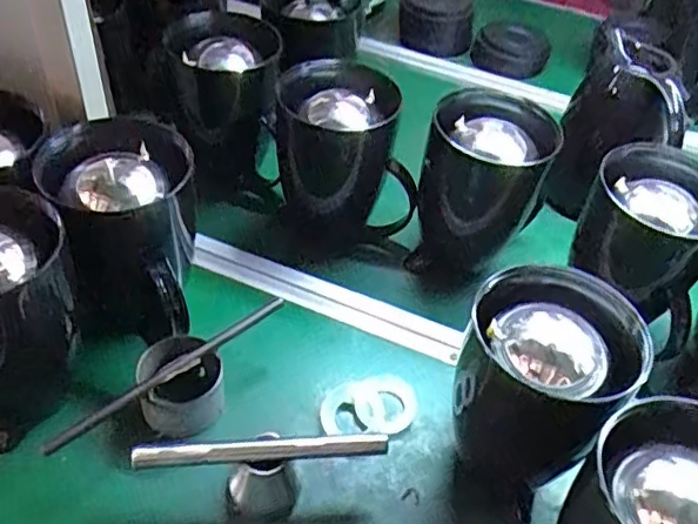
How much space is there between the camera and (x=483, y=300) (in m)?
0.528

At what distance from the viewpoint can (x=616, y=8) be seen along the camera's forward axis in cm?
127.2

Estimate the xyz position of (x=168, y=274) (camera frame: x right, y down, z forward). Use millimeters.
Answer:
(-161, 11, 607)

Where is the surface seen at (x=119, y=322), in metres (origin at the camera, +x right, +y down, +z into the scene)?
(-0.222, 0.059, 0.656)

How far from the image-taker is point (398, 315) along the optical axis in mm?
763

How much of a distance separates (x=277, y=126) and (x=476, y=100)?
21.2cm

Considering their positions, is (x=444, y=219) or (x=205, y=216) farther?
(x=205, y=216)

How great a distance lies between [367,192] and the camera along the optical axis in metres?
0.773

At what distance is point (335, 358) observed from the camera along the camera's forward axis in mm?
705

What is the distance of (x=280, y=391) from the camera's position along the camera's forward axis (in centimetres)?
68.6

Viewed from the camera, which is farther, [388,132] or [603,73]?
[603,73]

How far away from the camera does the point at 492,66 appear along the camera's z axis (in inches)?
46.74

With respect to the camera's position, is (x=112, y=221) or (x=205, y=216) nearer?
(x=112, y=221)

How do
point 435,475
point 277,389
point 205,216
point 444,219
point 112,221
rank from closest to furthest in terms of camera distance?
point 112,221 → point 435,475 → point 277,389 → point 444,219 → point 205,216

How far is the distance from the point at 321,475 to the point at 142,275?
9.31 inches

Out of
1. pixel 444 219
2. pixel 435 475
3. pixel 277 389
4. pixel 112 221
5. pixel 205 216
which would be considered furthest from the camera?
pixel 205 216

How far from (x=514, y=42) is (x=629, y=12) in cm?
31.3

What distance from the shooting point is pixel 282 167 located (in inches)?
31.61

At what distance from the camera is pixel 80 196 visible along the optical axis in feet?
1.992

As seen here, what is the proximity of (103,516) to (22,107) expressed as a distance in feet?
1.235

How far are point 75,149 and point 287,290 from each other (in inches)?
10.83

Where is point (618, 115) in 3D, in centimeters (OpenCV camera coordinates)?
(31.5, -17.1, 79.2)

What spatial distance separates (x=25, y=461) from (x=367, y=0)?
0.679 m
